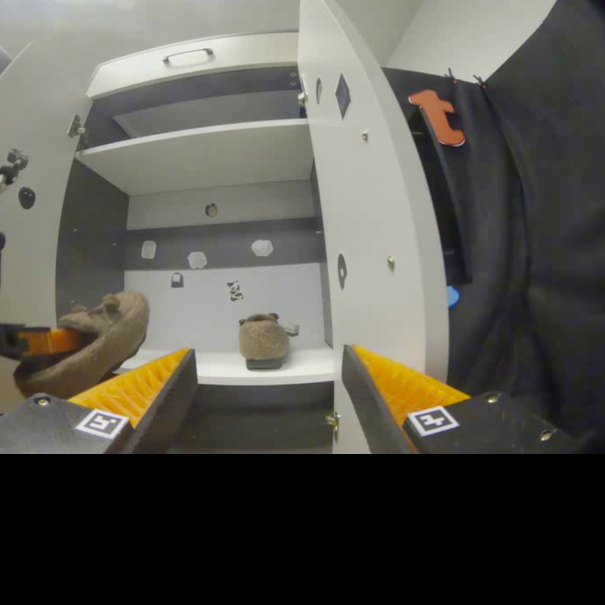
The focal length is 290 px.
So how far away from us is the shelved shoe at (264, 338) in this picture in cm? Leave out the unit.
37.7
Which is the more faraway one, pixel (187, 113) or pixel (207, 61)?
pixel (187, 113)
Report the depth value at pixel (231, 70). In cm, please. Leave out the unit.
48.1
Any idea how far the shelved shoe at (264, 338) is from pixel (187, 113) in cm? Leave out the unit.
58.5
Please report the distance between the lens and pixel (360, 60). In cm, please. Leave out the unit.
16.8
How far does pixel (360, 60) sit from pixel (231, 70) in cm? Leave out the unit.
42.5
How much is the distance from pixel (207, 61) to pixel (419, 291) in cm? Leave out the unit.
60.1
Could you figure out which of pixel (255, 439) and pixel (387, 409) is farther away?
pixel (255, 439)
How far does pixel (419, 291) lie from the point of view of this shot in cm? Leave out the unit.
12.7
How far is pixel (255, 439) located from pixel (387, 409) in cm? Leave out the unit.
51.0
